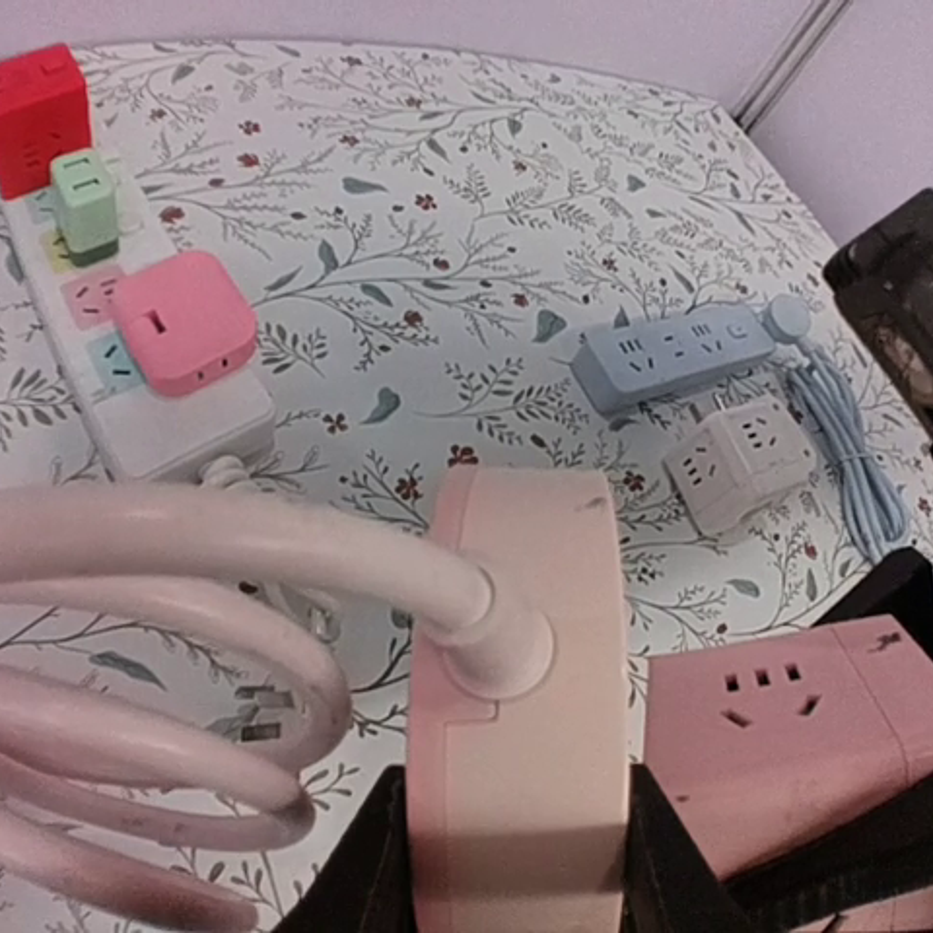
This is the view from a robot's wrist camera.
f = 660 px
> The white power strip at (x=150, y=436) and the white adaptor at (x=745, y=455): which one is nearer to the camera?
the white power strip
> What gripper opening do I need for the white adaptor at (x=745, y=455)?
6.0 centimetres
